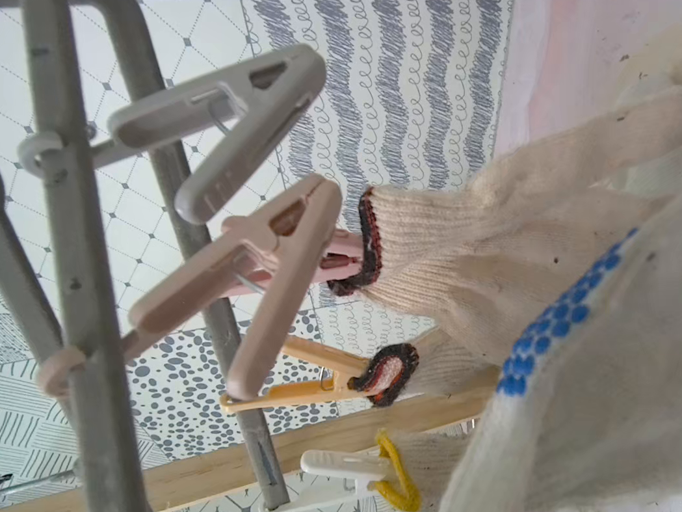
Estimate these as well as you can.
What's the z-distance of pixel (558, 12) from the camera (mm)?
355mm
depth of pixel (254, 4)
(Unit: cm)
46.4cm
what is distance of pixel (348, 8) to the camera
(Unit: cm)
46.8cm
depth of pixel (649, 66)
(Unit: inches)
10.0in
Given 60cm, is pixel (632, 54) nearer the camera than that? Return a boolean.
True
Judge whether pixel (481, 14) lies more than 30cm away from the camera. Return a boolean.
True
